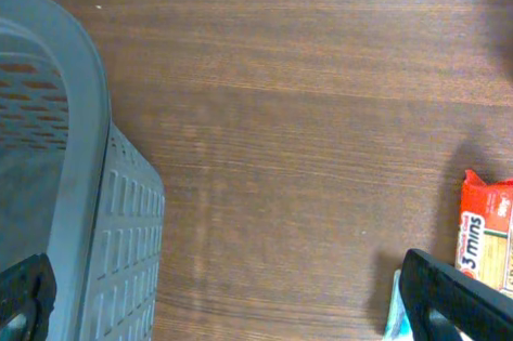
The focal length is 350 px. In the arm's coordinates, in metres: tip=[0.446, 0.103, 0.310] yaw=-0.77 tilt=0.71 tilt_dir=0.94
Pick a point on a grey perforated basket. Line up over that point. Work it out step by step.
Grey perforated basket: at (17, 179)
Spot straight below the gripper: (259, 243)
Offset right in the picture ≈ -0.298 m
Offset up in the picture ≈ 0.072 m
Picture right, in the arm's axes = (cos(yaw), sin(yaw)) = (cos(-0.77), sin(-0.77)) = (0.718, -0.696)
Picture up, in the arm's axes = (-sin(yaw), cos(yaw)) = (0.696, 0.718)
Move = offset right × picture right + offset up × picture up = -0.298 × (0.718, -0.696) + 0.072 × (0.696, 0.718) = (-0.164, 0.259) m
Goal = tip + move = (0.446, 0.103) + (-0.164, 0.259) = (0.282, 0.362) m
Length of the move = √((-0.164)² + 0.259²) = 0.307 m
Lined up before moving (within 0.02 m)? 0.307 ≥ 0.02, so no
